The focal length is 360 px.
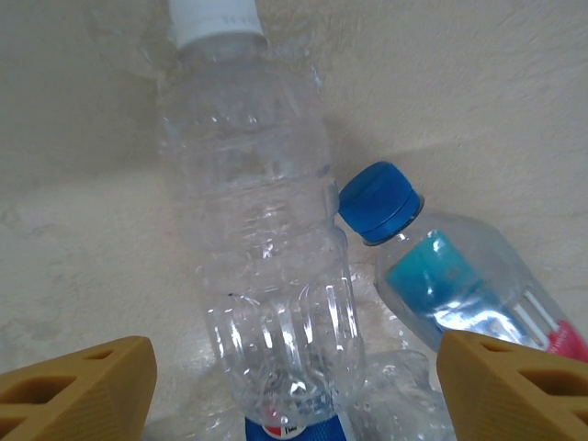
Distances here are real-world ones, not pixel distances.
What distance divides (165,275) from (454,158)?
0.15 m

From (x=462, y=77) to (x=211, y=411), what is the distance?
0.21 m

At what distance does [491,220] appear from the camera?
19.0 centimetres

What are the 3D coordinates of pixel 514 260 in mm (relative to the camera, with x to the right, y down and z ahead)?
(92, 17, 145)

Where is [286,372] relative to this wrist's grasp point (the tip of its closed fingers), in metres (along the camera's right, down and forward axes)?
(-0.002, 0.024, 0.042)

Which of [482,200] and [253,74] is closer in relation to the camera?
[253,74]

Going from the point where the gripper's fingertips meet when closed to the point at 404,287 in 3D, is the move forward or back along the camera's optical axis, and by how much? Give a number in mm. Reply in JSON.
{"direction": "forward", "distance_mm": 61}

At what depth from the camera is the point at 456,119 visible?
178mm

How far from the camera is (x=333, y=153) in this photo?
17.3cm

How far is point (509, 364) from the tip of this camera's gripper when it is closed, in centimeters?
4.9

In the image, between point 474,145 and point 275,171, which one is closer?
point 275,171

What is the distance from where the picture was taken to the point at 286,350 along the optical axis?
5.30 inches

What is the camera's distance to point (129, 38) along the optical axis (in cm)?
15.3

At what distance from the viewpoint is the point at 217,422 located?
0.627 feet

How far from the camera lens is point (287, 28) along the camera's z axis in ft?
0.53

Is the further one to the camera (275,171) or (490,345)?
(275,171)

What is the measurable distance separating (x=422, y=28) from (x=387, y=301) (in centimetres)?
13.1

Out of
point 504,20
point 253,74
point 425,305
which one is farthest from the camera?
point 504,20

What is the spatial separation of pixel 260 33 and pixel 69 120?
95 mm

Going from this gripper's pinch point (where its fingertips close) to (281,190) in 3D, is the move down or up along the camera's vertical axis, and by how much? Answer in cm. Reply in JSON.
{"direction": "up", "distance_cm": 4.4}

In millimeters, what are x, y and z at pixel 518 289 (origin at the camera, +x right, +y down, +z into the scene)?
(90, 28, 140)

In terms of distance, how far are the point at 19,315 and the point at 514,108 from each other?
0.867 ft

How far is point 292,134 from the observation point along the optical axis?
0.422 ft

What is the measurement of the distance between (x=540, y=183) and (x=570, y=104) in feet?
0.14

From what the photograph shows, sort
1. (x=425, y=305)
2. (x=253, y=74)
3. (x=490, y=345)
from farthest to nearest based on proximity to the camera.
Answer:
(x=425, y=305) > (x=253, y=74) > (x=490, y=345)

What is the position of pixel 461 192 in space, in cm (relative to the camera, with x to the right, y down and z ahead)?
(8.9, -1.3, 18.5)

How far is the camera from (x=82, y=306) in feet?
0.56
